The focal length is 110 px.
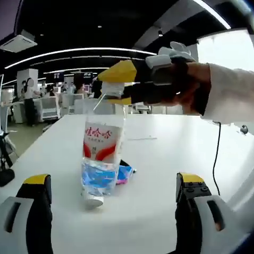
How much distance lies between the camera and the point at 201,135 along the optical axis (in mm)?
745

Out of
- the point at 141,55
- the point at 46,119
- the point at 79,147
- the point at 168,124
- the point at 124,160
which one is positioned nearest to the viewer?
the point at 124,160

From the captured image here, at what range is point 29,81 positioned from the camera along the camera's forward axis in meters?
2.238

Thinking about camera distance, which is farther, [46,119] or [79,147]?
[46,119]

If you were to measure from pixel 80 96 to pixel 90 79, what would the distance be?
1.122m

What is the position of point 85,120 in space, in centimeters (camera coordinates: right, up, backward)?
(-35.5, 5.2, -91.3)

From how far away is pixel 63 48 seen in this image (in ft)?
9.533

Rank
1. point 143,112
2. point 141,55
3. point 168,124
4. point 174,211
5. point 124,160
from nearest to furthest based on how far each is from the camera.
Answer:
1. point 174,211
2. point 124,160
3. point 168,124
4. point 143,112
5. point 141,55

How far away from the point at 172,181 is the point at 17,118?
4603 mm

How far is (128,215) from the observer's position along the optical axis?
0.215 metres

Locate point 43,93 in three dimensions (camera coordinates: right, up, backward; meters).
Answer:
(-2.198, 0.900, -2.301)

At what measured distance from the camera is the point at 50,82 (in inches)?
105.53

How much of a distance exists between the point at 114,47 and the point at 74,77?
1.879 metres

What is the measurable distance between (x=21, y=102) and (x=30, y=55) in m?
1.967

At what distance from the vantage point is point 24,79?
2.624 m

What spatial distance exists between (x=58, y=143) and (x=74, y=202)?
0.383m

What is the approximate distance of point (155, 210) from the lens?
228mm

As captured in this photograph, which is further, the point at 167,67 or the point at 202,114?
the point at 202,114

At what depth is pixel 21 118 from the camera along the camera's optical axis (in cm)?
259.8

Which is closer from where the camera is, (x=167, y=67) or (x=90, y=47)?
(x=167, y=67)

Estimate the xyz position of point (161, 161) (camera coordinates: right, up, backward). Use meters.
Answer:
(0.148, -0.144, -0.447)

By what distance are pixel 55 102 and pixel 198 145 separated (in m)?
2.681

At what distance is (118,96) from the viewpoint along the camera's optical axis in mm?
160
